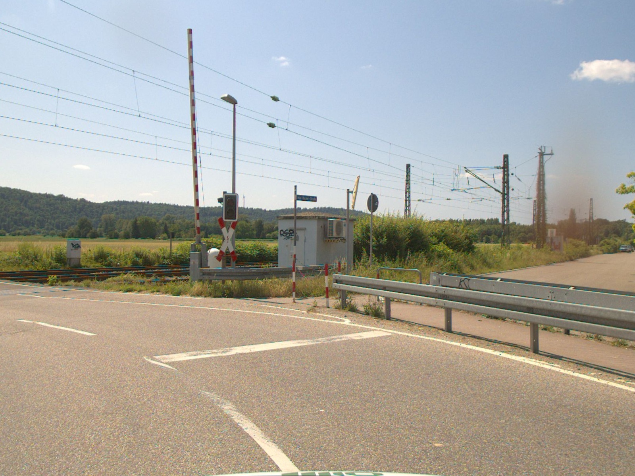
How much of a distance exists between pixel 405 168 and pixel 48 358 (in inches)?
2807

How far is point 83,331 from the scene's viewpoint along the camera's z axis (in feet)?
34.5

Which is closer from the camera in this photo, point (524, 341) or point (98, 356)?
point (98, 356)

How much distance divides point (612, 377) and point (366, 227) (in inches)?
777

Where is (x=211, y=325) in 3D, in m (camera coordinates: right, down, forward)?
(-1.89, 1.49, 11.39)

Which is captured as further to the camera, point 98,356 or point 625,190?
point 625,190

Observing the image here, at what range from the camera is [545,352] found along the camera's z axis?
8.50 meters

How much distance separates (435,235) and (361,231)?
652 centimetres

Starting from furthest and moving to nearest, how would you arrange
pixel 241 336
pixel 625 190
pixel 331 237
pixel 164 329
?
pixel 625 190
pixel 331 237
pixel 164 329
pixel 241 336

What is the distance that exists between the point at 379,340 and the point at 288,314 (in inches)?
151

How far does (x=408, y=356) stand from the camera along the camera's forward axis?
831 cm

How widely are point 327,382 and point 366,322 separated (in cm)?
481

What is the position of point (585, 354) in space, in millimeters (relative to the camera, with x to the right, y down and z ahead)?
(3486, 1446, 8470)

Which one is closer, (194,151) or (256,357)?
(256,357)

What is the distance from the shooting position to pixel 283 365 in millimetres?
7654

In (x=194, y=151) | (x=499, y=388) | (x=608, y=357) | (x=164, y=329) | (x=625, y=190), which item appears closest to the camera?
(x=499, y=388)

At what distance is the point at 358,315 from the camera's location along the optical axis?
1271 centimetres

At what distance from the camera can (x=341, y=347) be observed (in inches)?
354

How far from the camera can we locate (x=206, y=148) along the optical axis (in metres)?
19.2

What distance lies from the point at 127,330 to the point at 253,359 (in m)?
3.63

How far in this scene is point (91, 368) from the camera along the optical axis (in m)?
7.46

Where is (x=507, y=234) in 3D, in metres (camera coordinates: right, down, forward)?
(16.70, -0.33, 56.83)

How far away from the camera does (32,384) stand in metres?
6.75
